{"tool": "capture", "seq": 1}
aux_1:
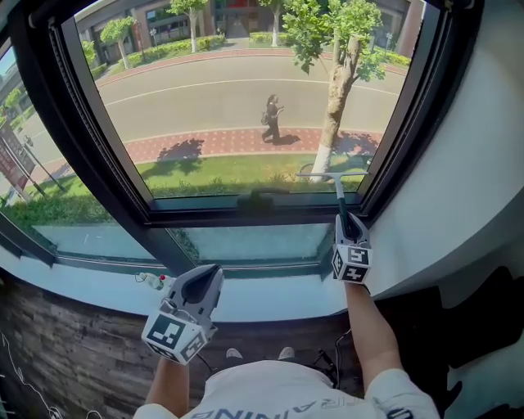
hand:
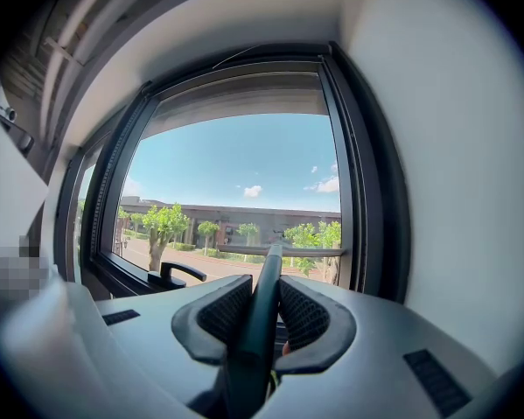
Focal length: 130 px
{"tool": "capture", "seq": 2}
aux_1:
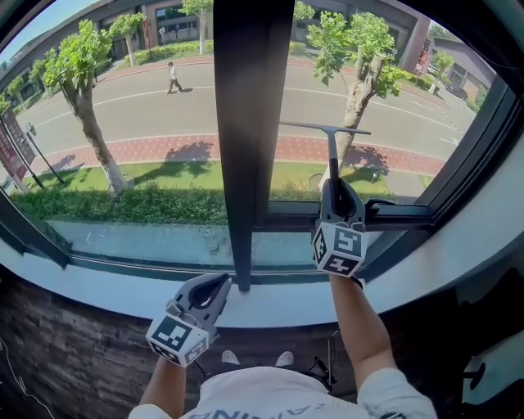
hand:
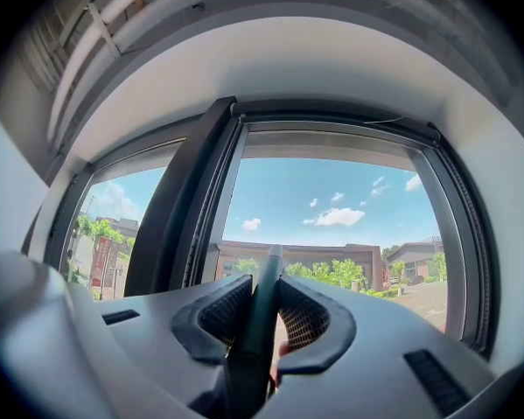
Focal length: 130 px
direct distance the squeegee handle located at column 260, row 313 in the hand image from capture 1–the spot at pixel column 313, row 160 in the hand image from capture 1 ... 35.3 cm
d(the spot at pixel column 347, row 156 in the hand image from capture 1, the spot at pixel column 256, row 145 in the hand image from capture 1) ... 25.2 cm
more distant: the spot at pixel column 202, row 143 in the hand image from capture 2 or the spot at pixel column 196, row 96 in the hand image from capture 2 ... the spot at pixel column 196, row 96 in the hand image from capture 2
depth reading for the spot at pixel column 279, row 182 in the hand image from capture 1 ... 34.0 cm
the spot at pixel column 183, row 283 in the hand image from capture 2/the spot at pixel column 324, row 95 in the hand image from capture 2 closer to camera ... the spot at pixel column 183, row 283 in the hand image from capture 2
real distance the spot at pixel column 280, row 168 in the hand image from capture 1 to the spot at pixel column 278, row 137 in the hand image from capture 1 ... 10.3 cm
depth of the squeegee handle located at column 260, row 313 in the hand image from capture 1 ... 7.9 cm
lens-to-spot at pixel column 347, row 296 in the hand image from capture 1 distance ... 6.2 cm
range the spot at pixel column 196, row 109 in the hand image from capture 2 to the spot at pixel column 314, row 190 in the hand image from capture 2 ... 57.3 cm
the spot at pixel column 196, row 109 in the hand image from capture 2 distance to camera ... 45.7 cm
